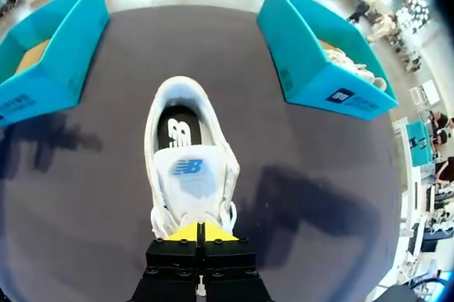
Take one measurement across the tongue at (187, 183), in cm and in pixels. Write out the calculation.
Physical size ≈ 5.6 cm
Edges: (160, 184), (223, 183)
Size in the image = √((223 - 160)² + (184 - 183)²) = 63 px
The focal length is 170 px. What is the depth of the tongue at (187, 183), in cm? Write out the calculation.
Distance from the camera = focal length × physical size / size in the image = 170 × 5.6 / 63 = 15.1 cm
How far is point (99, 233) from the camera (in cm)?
22.9
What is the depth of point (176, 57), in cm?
30.5
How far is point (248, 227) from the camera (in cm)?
25.9
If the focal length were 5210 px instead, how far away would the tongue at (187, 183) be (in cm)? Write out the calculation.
Distance from the camera = focal length × physical size / size in the image = 5210 × 5.6 / 63 = 463.1 cm
